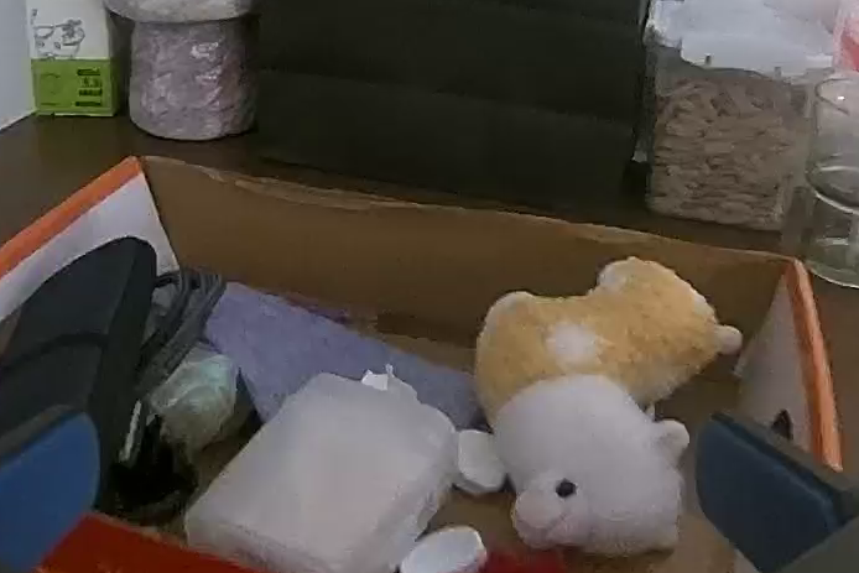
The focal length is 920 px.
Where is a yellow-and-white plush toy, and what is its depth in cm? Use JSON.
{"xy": [584, 383], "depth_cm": 33.7}
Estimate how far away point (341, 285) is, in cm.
46.2
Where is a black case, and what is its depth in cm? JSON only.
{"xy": [77, 331], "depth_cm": 32.6}
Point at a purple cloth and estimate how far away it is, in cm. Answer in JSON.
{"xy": [275, 331], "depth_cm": 40.8}
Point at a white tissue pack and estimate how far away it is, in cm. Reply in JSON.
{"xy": [331, 473], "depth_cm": 30.1}
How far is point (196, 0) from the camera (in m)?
0.63
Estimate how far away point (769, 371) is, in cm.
36.5
